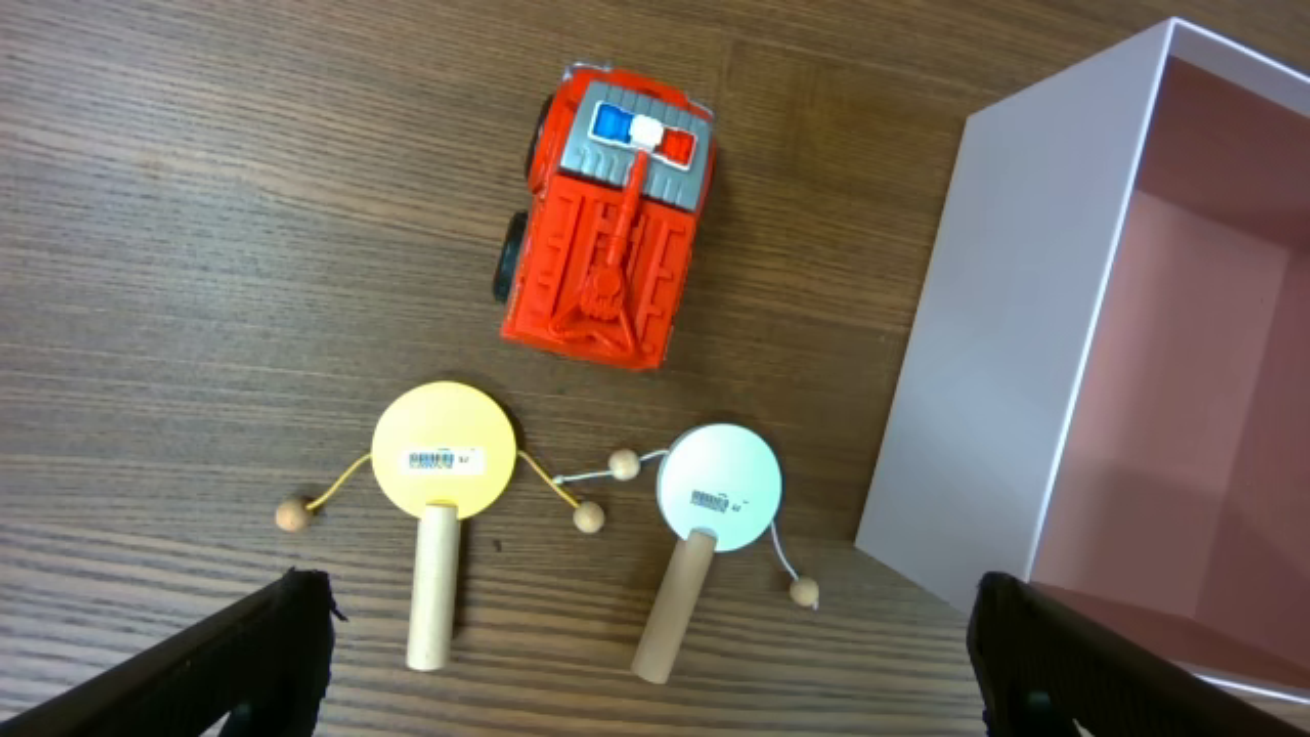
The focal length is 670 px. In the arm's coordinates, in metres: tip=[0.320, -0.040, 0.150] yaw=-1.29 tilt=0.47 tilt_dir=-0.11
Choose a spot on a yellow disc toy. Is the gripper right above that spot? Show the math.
Yellow disc toy: at (443, 437)
Where the gripper would land: (571, 446)
Gap right in the image ≈ -0.046 m
Gap up in the image ≈ 0.005 m
Image right, in the arm's axes = (cos(yaw), sin(yaw)) = (cos(-1.29), sin(-1.29)) = (0.277, -0.961)
Image up, in the arm's axes = (-sin(yaw), cos(yaw)) = (0.961, 0.277)
Move = gap right * image right + gap up * image up = -0.046 * (0.277, -0.961) + 0.005 * (0.961, 0.277) = (-0.008, 0.046) m
Goal = tip + move = (0.320, -0.040) + (-0.008, 0.046) = (0.312, 0.006) m
Distance to move = sqrt((-0.008)^2 + 0.046^2) = 0.047 m
Lined up (within 0.02 m)? 0.047 >= 0.02, so no
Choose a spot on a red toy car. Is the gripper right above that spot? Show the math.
Red toy car: at (621, 152)
Where the gripper would land: (571, 446)
Gap right in the image ≈ 0.009 m
Gap up in the image ≈ 0.092 m
Image right, in the arm's axes = (cos(yaw), sin(yaw)) = (cos(-1.29), sin(-1.29)) = (0.277, -0.961)
Image up, in the arm's axes = (-sin(yaw), cos(yaw)) = (0.961, 0.277)
Move = gap right * image right + gap up * image up = 0.009 * (0.277, -0.961) + 0.092 * (0.961, 0.277) = (0.091, 0.017) m
Goal = tip + move = (0.320, -0.040) + (0.091, 0.017) = (0.411, -0.023) m
Distance to move = sqrt(0.091^2 + 0.017^2) = 0.093 m
Lined up (within 0.02 m)? 0.093 >= 0.02, so no
